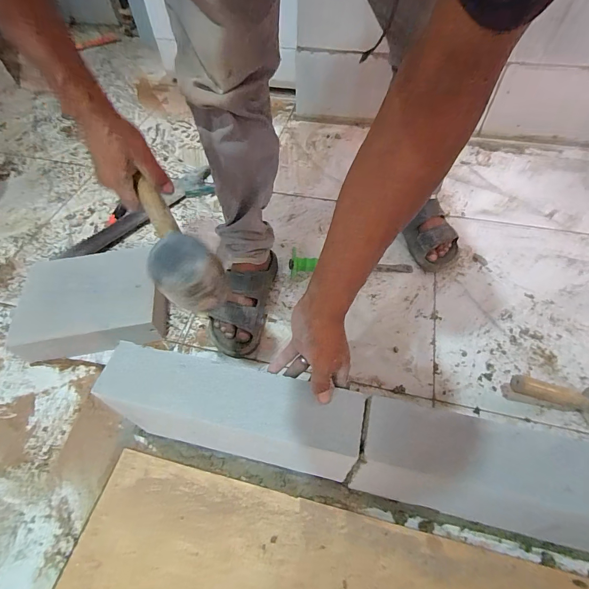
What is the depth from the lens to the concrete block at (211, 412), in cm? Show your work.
Opposite edges: (97, 378), (361, 441)
Actual size parallel to the image plane ≈ 37.7 cm
Apparent size = sqrt((361 - 97)^2 + (441 - 378)^2) = 271 px
Focal length ≈ 340 px
Depth = focal length * actual size / apparent size = 340 * 37.7 / 271 = 47.3 cm
